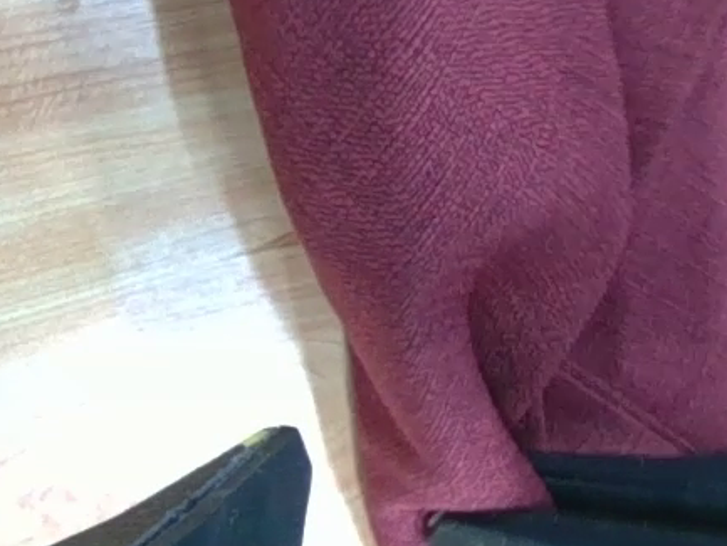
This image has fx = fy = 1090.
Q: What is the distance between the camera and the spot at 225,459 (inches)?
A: From where the picture was taken, the spot at 225,459 is about 5.4 inches away.
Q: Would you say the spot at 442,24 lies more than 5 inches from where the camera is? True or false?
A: True
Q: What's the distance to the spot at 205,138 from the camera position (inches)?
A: The photo places the spot at 205,138 at a depth of 7.1 inches.
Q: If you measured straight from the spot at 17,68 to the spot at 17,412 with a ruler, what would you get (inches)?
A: The vector from the spot at 17,68 to the spot at 17,412 has a length of 2.1 inches.
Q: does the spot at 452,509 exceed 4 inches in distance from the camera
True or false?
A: True
